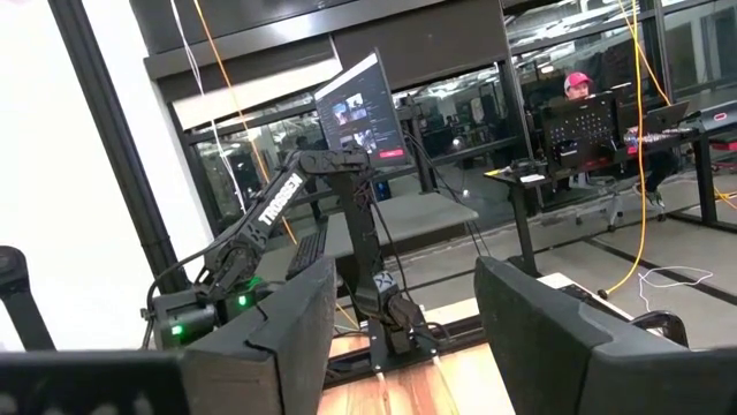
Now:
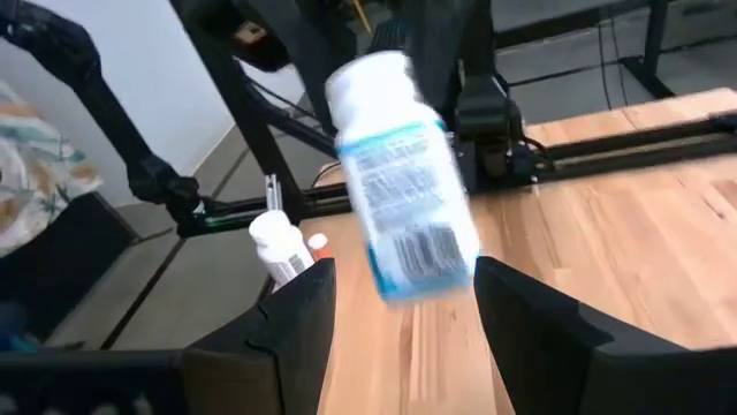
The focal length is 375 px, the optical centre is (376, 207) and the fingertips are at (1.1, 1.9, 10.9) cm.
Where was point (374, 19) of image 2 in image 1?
[299, 234]
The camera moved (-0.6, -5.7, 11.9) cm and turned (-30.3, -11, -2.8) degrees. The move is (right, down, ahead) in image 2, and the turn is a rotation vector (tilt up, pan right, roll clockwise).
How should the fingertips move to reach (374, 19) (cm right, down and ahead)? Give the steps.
Same point in image 1: (299, 234)
Lens distortion: small
With the camera's turn undone = (299, 234) rotated by (30.3, 11, 2.8) degrees = (373, 21)
Shift in y = 21 − 19 = 2 px, too small to triangulate
Depth by eye ≈ 16.7 cm
Right of the camera = (x − centre x) × depth ÷ focal length = (374 − 376) × 16.7 ÷ 375 = -0.1 cm
Down from the camera = (y − centre y) × depth ÷ focal length = (19 − 207) × 16.7 ÷ 375 = -8.4 cm
From the fingertips = (right, down, depth) − fingertips = (-0.1, -8.4, 16.7) − (1.1, 1.9, 10.9) = (-1.2, -10.3, 5.8) cm
Would the fingertips close on that exact spot? no
